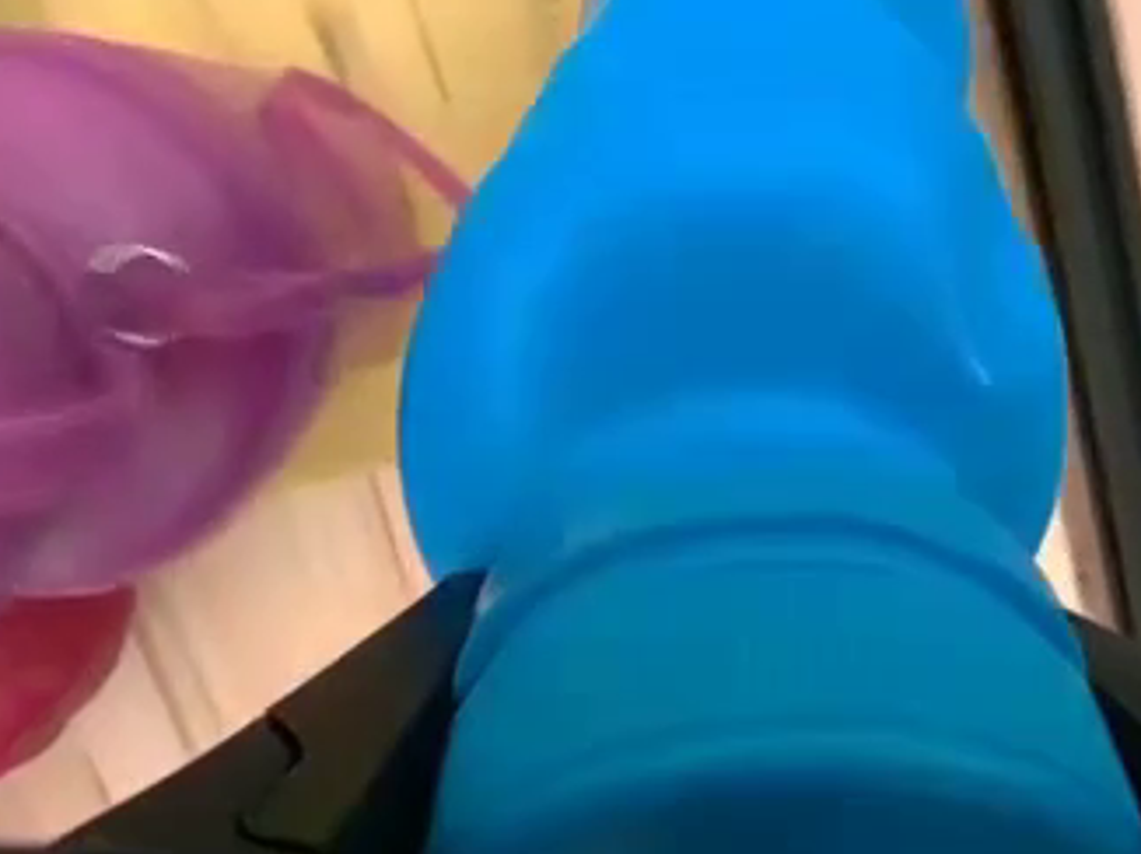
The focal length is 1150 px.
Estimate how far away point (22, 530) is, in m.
0.107
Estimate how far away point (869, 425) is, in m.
0.090
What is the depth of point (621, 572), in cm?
7.4
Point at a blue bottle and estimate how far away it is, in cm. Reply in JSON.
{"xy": [785, 852], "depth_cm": 6.3}
